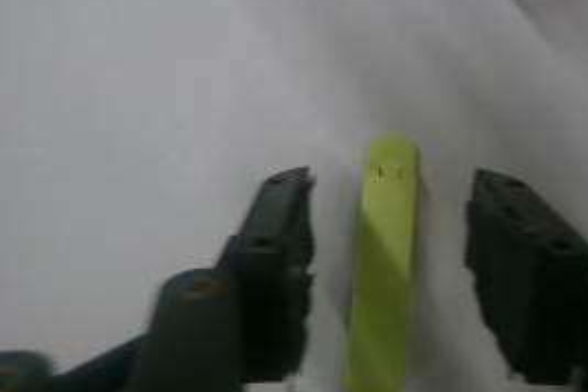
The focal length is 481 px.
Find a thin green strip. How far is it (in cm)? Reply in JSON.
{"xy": [384, 274], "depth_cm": 11.6}
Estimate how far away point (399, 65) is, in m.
0.137
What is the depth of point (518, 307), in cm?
7.5
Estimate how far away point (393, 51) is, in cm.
13.8
